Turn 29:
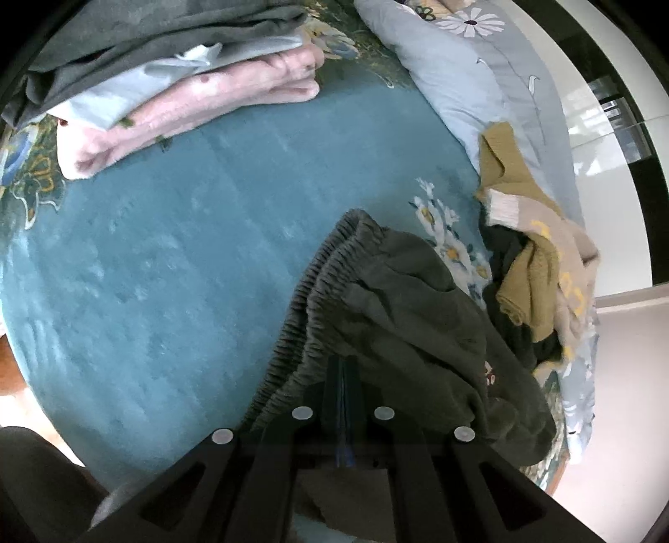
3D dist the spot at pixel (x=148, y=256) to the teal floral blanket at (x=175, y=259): 2.5 centimeters
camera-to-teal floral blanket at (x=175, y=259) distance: 17.3 centimeters
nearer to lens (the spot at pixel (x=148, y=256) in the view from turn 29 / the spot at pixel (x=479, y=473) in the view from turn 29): the spot at pixel (x=479, y=473) in the view from turn 29
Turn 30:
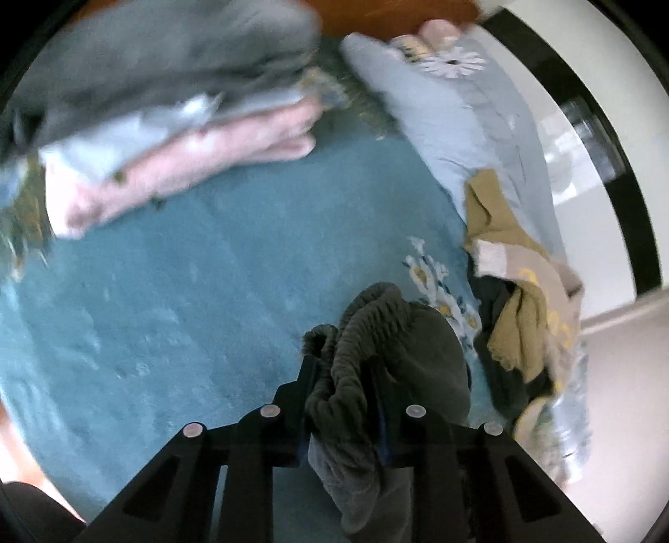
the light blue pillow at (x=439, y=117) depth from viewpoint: 40.1 centimeters
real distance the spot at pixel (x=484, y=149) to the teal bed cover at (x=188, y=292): 61.3 centimeters
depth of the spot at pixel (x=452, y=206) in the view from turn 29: 34.3 centimeters
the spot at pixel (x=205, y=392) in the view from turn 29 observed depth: 16.7 centimeters
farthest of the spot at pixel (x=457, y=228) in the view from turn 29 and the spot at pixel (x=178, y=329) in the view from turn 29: the spot at pixel (x=457, y=228) in the view from turn 29
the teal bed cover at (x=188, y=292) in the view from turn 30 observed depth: 18.4 centimeters
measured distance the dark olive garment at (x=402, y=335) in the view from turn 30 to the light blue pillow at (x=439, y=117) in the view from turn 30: 48.6 centimeters
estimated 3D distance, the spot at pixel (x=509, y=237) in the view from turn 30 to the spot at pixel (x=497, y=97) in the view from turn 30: 63.8 centimeters
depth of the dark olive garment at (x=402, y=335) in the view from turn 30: 12.7 centimeters
